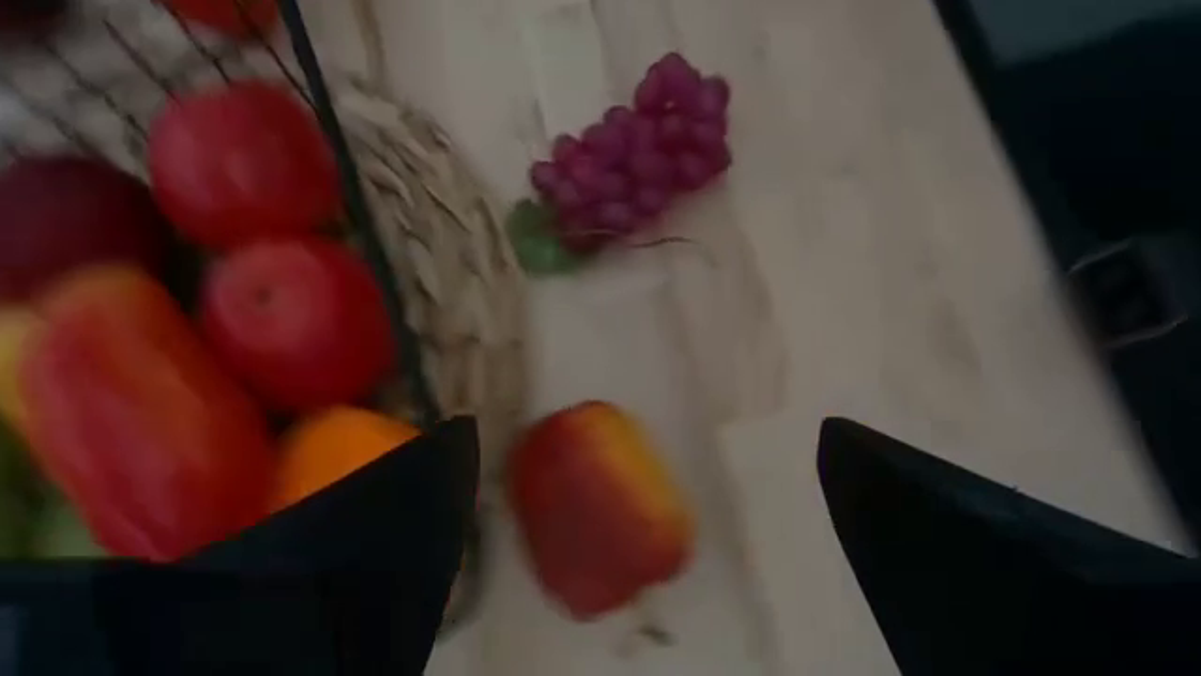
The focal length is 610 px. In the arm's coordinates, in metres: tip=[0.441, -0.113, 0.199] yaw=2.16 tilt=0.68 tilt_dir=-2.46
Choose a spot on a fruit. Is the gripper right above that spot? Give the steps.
Fruit: pixel (593, 496)
Where the gripper would land: (658, 506)
Offset right in the picture ≈ -0.026 m
Offset up in the picture ≈ 0.003 m
Picture right, in the arm's axes = (cos(yaw), sin(yaw)) = (cos(2.16), sin(2.16)) = (-0.556, 0.831)
Picture up, in the arm's axes = (-sin(yaw), cos(yaw)) = (-0.831, -0.556)
Move = offset right * picture right + offset up * picture up = -0.026 * (-0.556, 0.831) + 0.003 * (-0.831, -0.556) = (0.012, -0.023) m
Target = tip + move = (0.441, -0.113) + (0.012, -0.023) = (0.453, -0.136) m
Distance to move = sqrt(0.012^2 + (-0.023)^2) = 0.026 m
Lined up (within 0.02 m)? 0.026 >= 0.02, so no
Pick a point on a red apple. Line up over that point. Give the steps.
Red apple: pixel (293, 318)
Where the gripper would land: (658, 506)
Offset right in the picture ≈ -0.143 m
Offset up in the picture ≈ 0.070 m
Picture right, in the arm's axes = (cos(yaw), sin(yaw)) = (cos(2.16), sin(2.16)) = (-0.556, 0.831)
Picture up, in the arm's axes = (-sin(yaw), cos(yaw)) = (-0.831, -0.556)
Move = offset right * picture right + offset up * picture up = -0.143 * (-0.556, 0.831) + 0.070 * (-0.831, -0.556) = (0.021, -0.158) m
Target = tip + move = (0.441, -0.113) + (0.021, -0.158) = (0.462, -0.271) m
Distance to move = sqrt(0.021^2 + (-0.158)^2) = 0.159 m
Lined up to begin with (within 0.02 m)? 0.159 >= 0.02, so no
